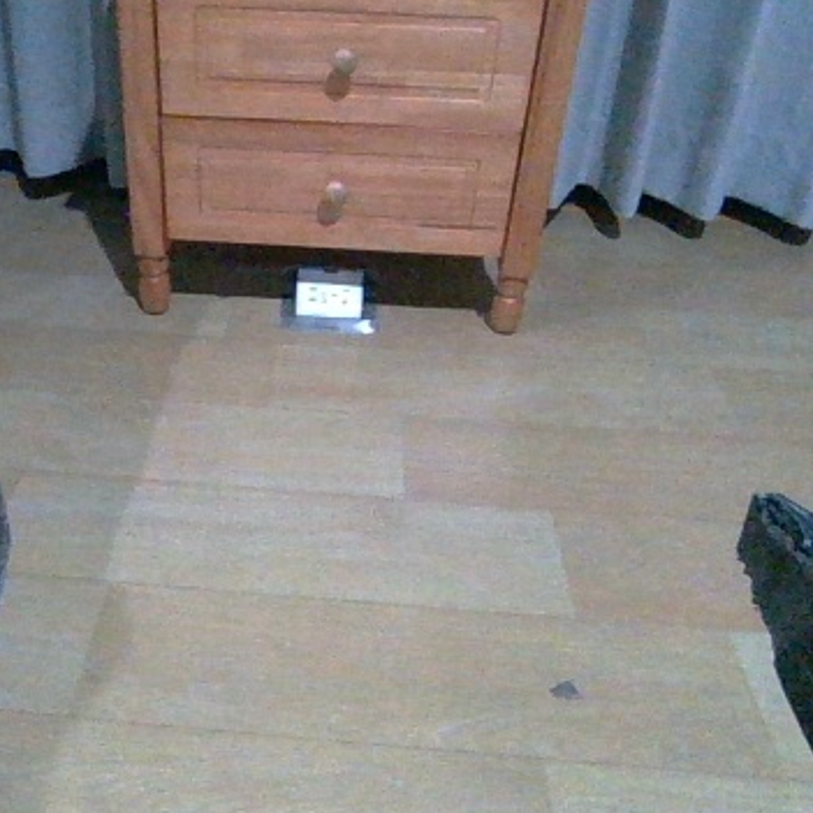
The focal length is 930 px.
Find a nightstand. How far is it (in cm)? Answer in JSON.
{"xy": [353, 22], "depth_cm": 88.3}
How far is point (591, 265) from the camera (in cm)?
125.2
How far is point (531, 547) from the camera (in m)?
0.808
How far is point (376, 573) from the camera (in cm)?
78.0
